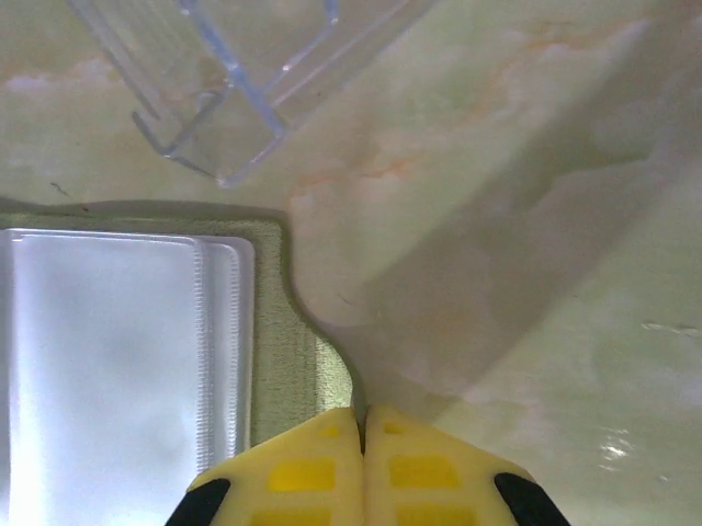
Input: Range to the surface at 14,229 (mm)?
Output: The surface at 14,229 sits about 126 mm away.
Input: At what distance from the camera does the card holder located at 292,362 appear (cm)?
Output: 11.3 cm, roughly.
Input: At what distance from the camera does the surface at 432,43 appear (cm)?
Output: 10.0 cm from the camera.
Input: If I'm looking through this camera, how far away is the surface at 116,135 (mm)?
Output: The camera is 119 mm from the surface at 116,135.
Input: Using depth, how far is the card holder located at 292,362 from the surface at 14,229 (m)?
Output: Somewhere around 0.093 m.
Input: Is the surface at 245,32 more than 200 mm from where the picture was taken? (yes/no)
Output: No
